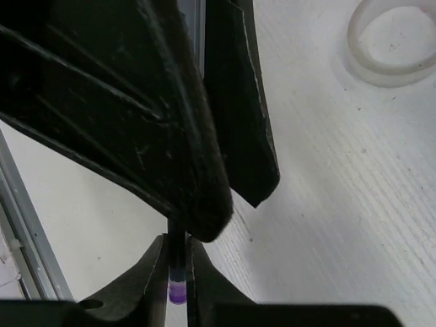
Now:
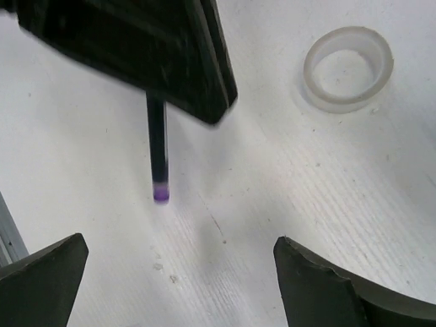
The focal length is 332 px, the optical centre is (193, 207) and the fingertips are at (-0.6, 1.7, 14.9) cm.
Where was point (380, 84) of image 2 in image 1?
out of view
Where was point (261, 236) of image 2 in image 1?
[293, 232]
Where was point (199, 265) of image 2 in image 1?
[222, 265]
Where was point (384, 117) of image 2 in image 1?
out of view
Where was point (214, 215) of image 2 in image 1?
[241, 211]
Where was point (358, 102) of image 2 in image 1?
[419, 72]
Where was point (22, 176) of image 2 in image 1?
[45, 166]
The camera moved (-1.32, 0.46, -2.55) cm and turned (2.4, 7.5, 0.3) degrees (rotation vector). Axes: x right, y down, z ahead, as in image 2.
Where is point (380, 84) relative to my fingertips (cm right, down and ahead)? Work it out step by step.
Match in image 1: out of view, so can't triangulate
Depth by eye ≈ 20.4 cm
Right of the camera ≈ 11.7 cm
Down from the camera ≈ -7.7 cm
From the fingertips = (right, down, depth) - fingertips = (11.7, -7.7, 20.4) - (-0.6, 1.7, 14.9) = (12.3, -9.4, 5.5) cm
Is that point where the fingertips would close? no
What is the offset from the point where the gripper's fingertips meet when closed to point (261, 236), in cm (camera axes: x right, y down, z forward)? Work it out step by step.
Match in image 1: (293, 232)
Lens distortion: small
Without the rotation = (293, 232) rotated by (-2.4, -7.5, -0.3) degrees = (248, 245)
Parallax in x = 248 - 261 = -13 px
Pixels from centre = 248 - 193 = 55 px
Depth = (focal length * move right - pixels from centre * move ahead) / parallax = (332 * (-1.32) - 55 * (-2.55)) / (-13) = (-438.24 - (-140.25)) / (-13) = -297.99 / (-13) = 22.9 cm
Right of the camera = (x - centre x) * depth / focal length = (261 - 193) * 22.9 / 332 = 4.7 cm
Down from the camera = (y - centre y) * depth / focal length = (236 - 207) * 22.9 / 332 = 2.0 cm
From the fingertips = (right, down, depth) - fingertips = (4.7, 2.0, 22.9) - (-0.6, 1.7, 14.9) = (5.3, 0.3, 8.0) cm
Is that point where the fingertips would close? no
